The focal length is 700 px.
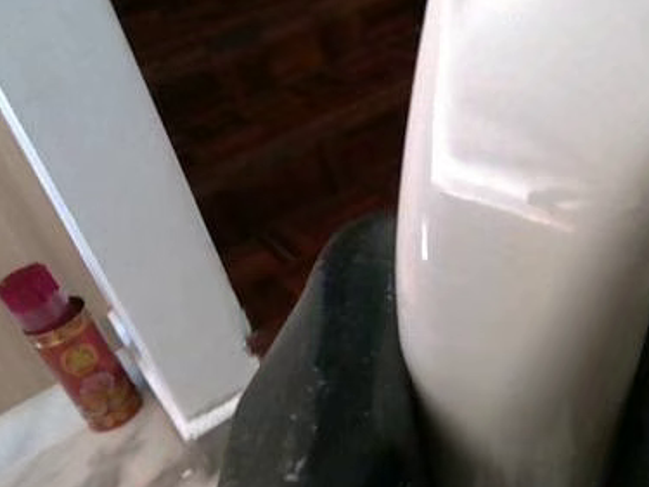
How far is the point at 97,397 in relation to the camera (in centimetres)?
122.4

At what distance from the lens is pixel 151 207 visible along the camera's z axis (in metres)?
0.922

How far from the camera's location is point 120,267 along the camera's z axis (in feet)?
3.055

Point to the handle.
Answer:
[568, 191]

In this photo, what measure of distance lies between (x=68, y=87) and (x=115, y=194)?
0.444 ft

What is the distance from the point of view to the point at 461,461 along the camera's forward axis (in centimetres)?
6.3

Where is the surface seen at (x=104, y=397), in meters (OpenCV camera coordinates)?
(-0.364, 0.258, 1.227)

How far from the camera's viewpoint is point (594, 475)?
0.065m

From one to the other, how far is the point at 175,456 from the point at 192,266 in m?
0.374

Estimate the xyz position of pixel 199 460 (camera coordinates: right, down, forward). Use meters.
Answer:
(-0.187, 0.329, 1.094)

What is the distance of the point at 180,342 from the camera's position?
1003 mm

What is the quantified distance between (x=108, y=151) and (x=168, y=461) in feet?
1.750

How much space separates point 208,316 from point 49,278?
0.309m

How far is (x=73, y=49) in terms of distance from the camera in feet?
2.778

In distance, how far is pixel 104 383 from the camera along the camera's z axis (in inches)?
47.91
